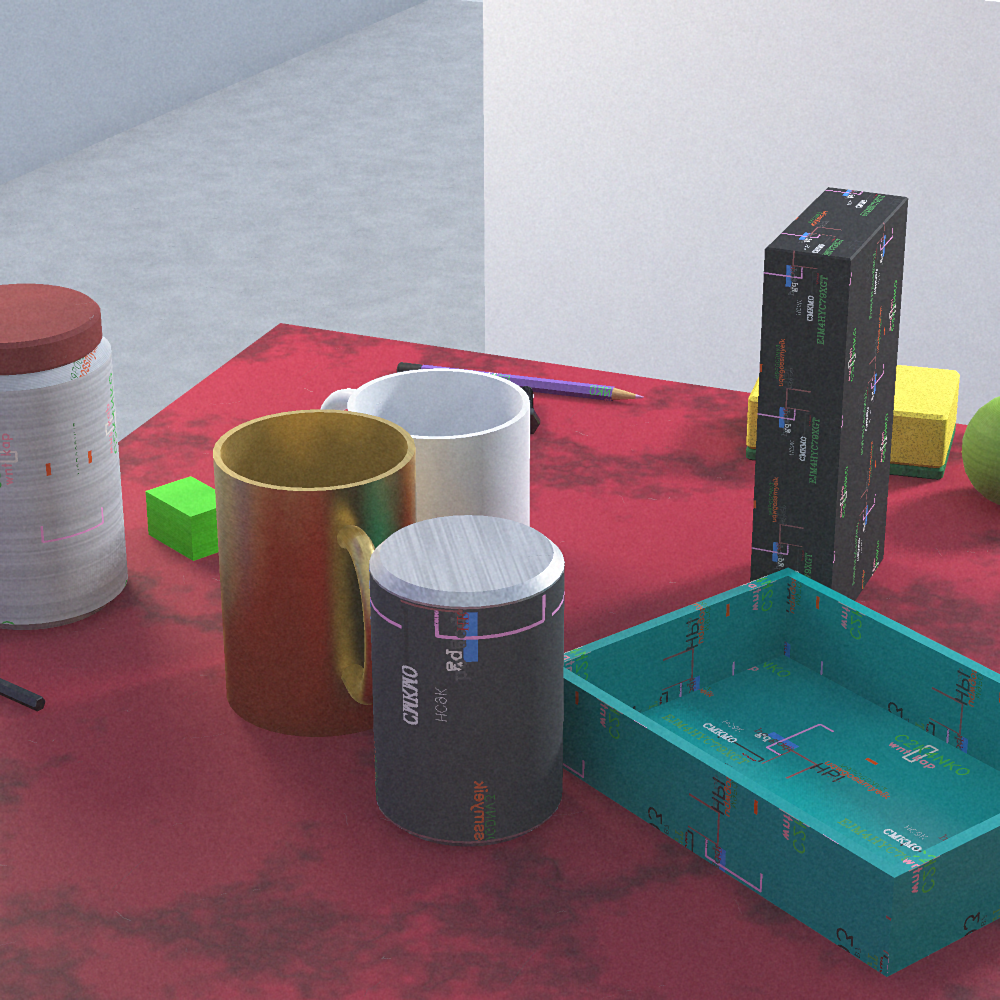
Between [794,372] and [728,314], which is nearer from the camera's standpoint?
[794,372]

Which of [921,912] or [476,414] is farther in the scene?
[476,414]

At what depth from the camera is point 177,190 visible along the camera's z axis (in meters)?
4.749

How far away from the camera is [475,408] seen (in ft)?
3.933

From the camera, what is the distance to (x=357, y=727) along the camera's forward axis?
3.412 ft

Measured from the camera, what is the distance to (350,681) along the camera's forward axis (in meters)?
1.021

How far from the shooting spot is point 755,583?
107.2 centimetres

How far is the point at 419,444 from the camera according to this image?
112.3 centimetres

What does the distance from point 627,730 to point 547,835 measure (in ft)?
0.168

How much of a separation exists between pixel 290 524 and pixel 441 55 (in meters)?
4.746

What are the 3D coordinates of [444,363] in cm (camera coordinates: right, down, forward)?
(-3.1, -7.7, 141.5)

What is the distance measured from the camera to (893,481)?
126.7 cm

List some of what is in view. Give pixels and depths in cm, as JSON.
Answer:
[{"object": "tray", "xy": [815, 742], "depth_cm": 102.7}, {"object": "box", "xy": [828, 389], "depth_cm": 106.3}]

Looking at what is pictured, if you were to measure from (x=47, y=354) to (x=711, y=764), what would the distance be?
34.5 cm

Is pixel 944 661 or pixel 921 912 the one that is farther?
pixel 944 661

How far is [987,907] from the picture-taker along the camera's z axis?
91.0 centimetres

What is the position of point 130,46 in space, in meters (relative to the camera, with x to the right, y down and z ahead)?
(-0.749, -0.919, 5.065)

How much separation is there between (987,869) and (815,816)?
91 millimetres
